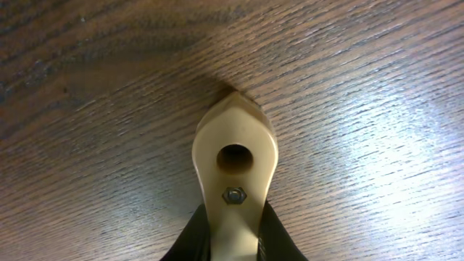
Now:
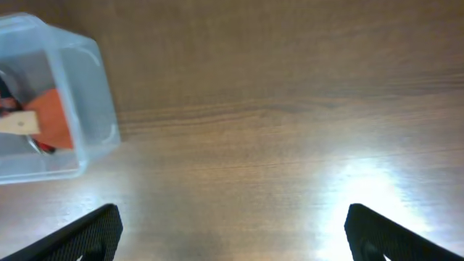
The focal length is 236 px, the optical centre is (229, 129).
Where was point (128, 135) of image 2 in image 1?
out of view
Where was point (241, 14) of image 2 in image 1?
out of view
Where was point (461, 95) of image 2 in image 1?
out of view
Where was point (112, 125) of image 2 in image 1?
out of view
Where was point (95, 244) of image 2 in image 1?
on the gripper
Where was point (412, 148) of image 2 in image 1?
out of view
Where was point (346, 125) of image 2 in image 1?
[422, 31]
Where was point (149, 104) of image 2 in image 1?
out of view
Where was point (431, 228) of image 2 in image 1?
out of view
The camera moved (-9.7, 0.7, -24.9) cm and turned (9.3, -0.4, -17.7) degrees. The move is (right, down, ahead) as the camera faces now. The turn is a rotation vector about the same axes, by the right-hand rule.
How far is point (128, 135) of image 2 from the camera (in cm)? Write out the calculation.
In image 1: out of view, so can't triangulate
Depth ≈ 37.1 cm
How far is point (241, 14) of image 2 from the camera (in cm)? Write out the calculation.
In image 1: out of view, so can't triangulate
Depth ≈ 30.7 cm
